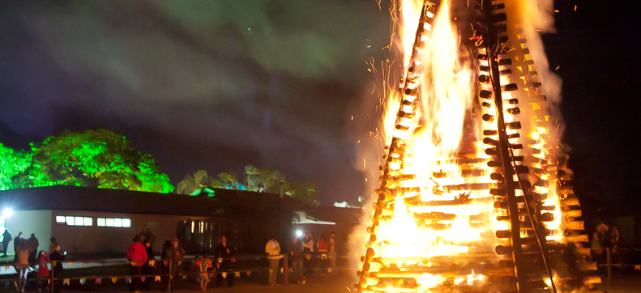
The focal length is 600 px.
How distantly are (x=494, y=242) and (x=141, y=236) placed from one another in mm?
10362

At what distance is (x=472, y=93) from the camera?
12.0 meters

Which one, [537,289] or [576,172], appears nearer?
[537,289]

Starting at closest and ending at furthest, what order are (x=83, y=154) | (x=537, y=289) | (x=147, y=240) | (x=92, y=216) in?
(x=537, y=289), (x=147, y=240), (x=92, y=216), (x=83, y=154)

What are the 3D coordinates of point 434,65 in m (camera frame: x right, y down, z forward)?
(2.23, -1.59, 11.98)

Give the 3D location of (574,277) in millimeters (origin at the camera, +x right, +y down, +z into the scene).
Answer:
(4491, 2315, 11138)

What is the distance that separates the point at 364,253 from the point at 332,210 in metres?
45.1

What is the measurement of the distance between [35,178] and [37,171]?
22.7 inches

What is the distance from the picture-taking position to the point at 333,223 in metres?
42.2

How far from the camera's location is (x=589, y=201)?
28615 mm

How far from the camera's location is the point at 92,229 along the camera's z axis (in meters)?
34.4

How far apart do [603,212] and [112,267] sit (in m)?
22.9

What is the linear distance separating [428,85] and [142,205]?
29716 millimetres

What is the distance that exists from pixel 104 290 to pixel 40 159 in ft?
103

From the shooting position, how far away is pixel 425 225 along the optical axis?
36.8ft

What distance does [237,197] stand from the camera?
3526 centimetres

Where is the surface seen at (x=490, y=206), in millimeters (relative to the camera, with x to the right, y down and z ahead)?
(3055, 1085, 11174)

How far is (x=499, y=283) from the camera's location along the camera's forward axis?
10.3m

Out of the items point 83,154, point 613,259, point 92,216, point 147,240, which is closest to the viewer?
point 147,240

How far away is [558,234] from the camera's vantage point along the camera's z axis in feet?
40.1

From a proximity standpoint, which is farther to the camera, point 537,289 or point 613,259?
point 613,259

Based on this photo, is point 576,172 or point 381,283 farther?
point 576,172

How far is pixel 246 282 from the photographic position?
20124 millimetres
